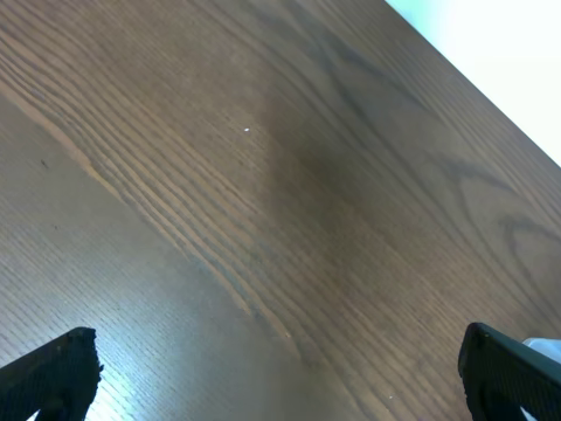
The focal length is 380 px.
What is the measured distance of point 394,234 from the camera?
395 mm

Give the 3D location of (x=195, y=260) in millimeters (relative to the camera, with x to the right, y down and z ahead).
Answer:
(-78, 46, 346)

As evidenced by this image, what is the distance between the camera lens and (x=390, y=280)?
38.6 centimetres

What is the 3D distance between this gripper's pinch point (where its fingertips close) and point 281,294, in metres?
0.268

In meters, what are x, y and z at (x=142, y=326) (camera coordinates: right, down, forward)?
(-0.121, 0.102, 0.327)

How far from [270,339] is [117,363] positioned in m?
0.134

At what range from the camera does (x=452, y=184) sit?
419 millimetres

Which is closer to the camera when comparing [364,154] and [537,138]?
[364,154]

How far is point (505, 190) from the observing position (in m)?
0.433

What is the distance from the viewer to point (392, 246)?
39.2 cm

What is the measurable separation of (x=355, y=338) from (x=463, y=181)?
0.209 m

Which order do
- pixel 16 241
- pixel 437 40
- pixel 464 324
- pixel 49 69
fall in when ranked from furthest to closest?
1. pixel 437 40
2. pixel 464 324
3. pixel 49 69
4. pixel 16 241

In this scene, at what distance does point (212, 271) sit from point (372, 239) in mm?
163

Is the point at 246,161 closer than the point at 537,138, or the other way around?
the point at 246,161

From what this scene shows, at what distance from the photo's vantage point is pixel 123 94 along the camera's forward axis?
0.355 metres

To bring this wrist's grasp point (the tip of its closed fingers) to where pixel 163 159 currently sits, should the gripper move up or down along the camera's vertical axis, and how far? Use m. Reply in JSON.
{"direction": "up", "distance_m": 0.082}

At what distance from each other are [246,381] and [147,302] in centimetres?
11.3

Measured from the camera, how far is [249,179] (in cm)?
37.0

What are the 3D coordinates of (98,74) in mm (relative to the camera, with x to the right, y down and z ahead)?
(-172, -129, 353)

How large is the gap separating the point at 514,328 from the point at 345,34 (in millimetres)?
367

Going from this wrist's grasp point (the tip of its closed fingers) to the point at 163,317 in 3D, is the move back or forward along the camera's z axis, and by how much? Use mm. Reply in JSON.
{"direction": "forward", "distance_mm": 237}

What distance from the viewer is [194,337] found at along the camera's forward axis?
1.101 ft

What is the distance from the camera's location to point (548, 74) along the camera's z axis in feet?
1.200

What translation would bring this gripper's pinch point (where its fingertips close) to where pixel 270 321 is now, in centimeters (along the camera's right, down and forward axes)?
(-0.6, 6.9, 25.8)

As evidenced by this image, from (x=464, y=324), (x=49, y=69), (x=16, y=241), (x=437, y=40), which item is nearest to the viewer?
(x=16, y=241)

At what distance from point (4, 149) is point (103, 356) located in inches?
7.88
